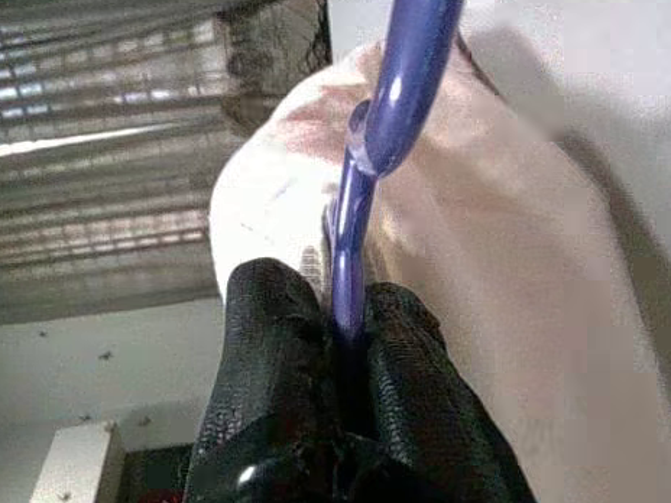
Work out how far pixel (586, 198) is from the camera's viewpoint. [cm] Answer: 16.7 cm
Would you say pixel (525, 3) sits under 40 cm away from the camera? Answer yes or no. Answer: yes
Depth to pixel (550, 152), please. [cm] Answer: 17.5 cm
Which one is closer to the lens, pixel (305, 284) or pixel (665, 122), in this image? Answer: pixel (305, 284)
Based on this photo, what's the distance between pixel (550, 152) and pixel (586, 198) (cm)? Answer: 1.8 cm
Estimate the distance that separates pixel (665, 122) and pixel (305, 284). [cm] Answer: 10.3 cm
